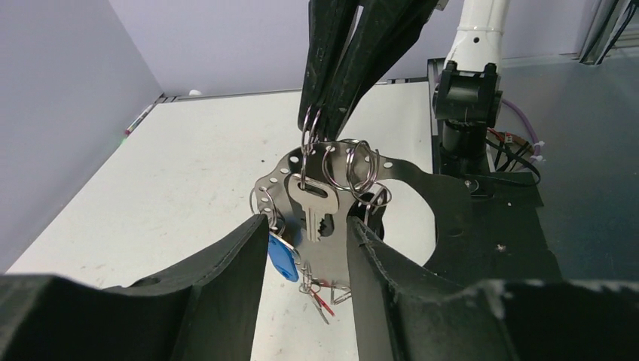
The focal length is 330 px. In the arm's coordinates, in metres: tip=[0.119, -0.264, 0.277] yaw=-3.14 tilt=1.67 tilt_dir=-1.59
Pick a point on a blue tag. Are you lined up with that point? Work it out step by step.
Blue tag: pixel (276, 253)
Spot straight below the gripper: (317, 252)
Offset right in the image ≈ -0.025 m
Offset up in the image ≈ 0.007 m
Image right, in the arm's axes = (cos(yaw), sin(yaw)) = (cos(-3.14), sin(-3.14)) = (-1.000, -0.002)
Image up, in the arm's axes = (-sin(yaw), cos(yaw)) = (0.002, -1.000)
Move = offset right * image right + offset up * image up = -0.025 * (-1.000, -0.002) + 0.007 * (0.002, -1.000) = (0.025, -0.007) m
Goal = tip + move = (0.119, -0.264) + (0.025, -0.007) = (0.144, -0.271) m
Length of the move = sqrt(0.025^2 + (-0.007)^2) = 0.026 m
Lined up (within 0.02 m)? 0.026 >= 0.02, so no
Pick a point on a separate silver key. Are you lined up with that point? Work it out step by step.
Separate silver key: pixel (318, 206)
Spot straight below the gripper: (317, 252)
Offset right in the image ≈ 0.006 m
Offset up in the image ≈ 0.006 m
Image right, in the arm's axes = (cos(yaw), sin(yaw)) = (cos(-3.14), sin(-3.14)) = (-1.000, -0.002)
Image up, in the arm's axes = (-sin(yaw), cos(yaw)) = (0.002, -1.000)
Move = offset right * image right + offset up * image up = 0.006 * (-1.000, -0.002) + 0.006 * (0.002, -1.000) = (-0.006, -0.006) m
Goal = tip + move = (0.119, -0.264) + (-0.006, -0.006) = (0.113, -0.270) m
Length of the move = sqrt((-0.006)^2 + (-0.006)^2) = 0.008 m
Lined up (within 0.02 m)? 0.008 < 0.02, so yes
